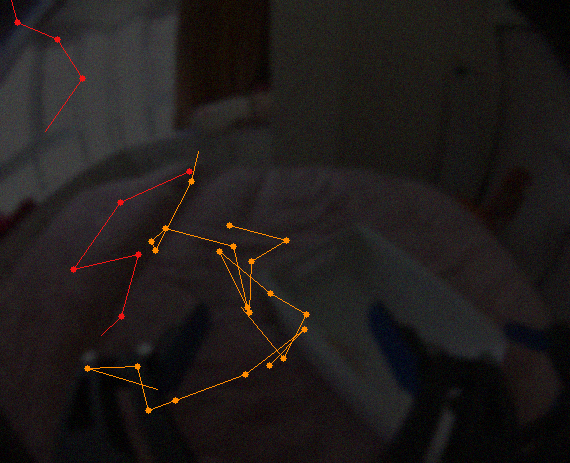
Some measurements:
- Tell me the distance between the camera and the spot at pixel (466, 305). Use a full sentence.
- Looking through the camera, the spot at pixel (466, 305) is about 0.195m away.
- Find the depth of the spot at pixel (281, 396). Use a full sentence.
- The estimated depth of the spot at pixel (281, 396) from the camera is 0.214m.
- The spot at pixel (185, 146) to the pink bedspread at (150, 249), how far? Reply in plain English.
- Straight-line distance, the spot at pixel (185, 146) to the pink bedspread at (150, 249): 1.428m.
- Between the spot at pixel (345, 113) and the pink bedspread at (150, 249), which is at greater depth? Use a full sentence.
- Between the spot at pixel (345, 113) and the pink bedspread at (150, 249), the one lying at greater depth is the spot at pixel (345, 113).
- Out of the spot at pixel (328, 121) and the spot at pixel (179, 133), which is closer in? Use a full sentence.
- Of the spot at pixel (328, 121) and the spot at pixel (179, 133), the shallower in depth is the spot at pixel (328, 121).
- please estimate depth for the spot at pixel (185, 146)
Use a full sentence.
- The distance between the lens and the spot at pixel (185, 146) is 1.461m.
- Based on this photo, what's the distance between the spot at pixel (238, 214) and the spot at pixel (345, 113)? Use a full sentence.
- As the crow flies, the spot at pixel (238, 214) to the spot at pixel (345, 113) is 0.994m.
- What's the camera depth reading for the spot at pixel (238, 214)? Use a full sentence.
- Seen from the camera, the spot at pixel (238, 214) lies at a depth of 0.512m.
